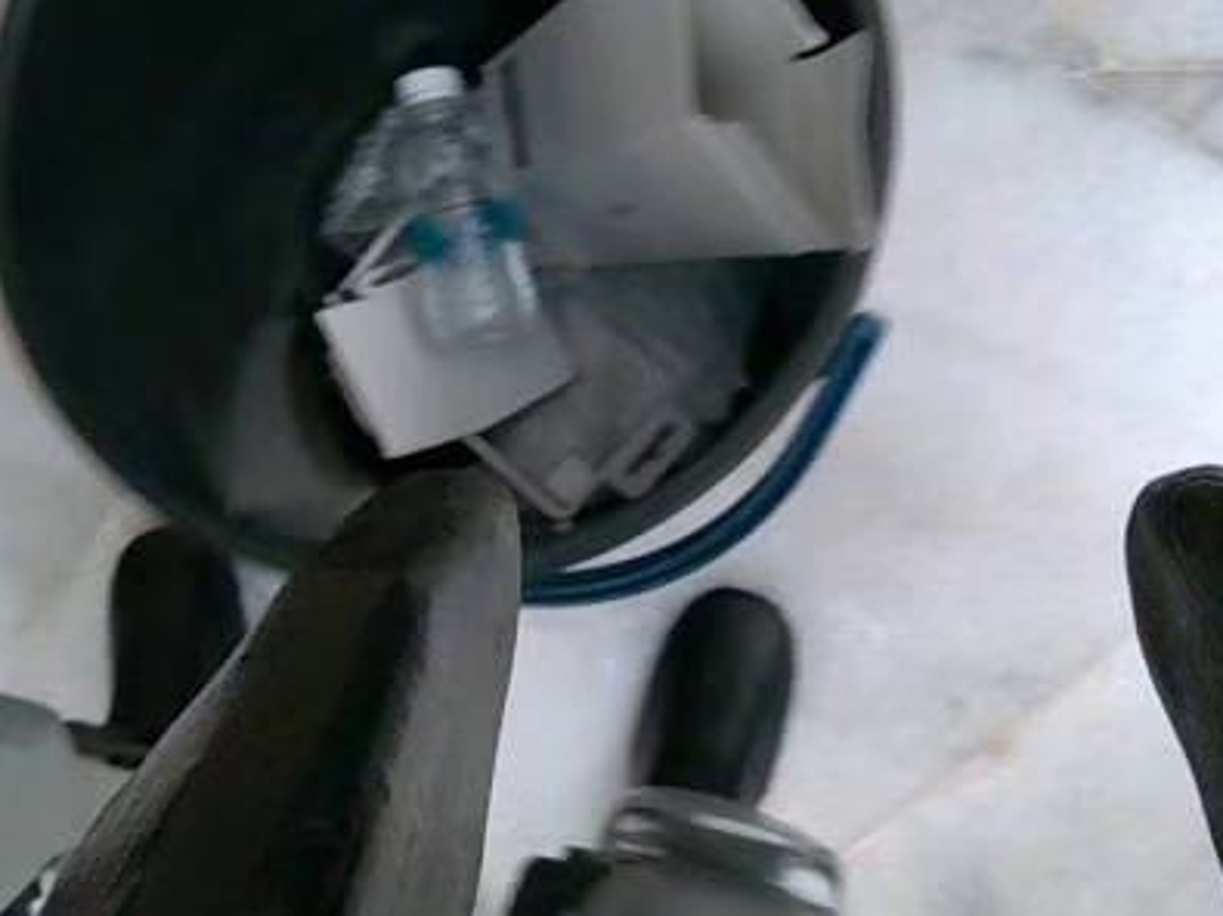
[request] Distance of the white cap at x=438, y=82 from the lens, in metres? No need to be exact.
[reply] 0.59 metres
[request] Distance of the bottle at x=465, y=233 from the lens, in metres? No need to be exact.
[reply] 0.59 metres
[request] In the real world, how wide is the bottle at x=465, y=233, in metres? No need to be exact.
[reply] 0.05 metres
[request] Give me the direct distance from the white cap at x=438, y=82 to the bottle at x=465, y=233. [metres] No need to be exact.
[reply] 0.07 metres
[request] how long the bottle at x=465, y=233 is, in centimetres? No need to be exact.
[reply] 13 centimetres
